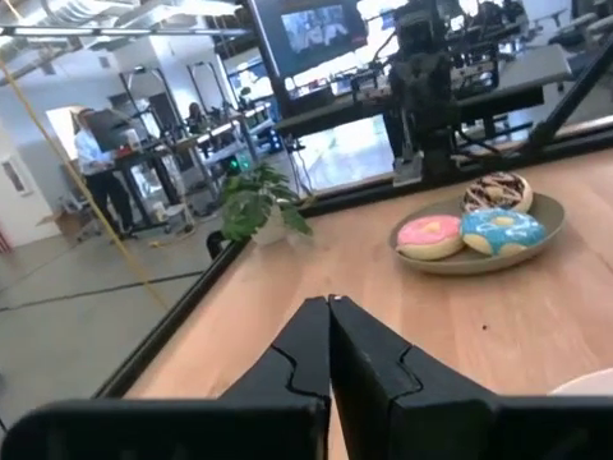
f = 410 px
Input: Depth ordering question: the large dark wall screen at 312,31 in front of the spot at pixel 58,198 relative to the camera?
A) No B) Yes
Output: B
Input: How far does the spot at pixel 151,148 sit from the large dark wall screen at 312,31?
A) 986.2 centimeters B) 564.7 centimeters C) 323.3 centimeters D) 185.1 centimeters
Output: C
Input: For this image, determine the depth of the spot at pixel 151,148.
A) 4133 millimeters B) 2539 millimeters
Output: A
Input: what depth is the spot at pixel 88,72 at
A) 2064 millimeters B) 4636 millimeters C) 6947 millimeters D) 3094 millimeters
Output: B
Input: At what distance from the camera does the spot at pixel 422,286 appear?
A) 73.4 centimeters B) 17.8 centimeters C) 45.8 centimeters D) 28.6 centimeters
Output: C
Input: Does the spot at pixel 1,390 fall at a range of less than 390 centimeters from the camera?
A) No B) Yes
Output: B
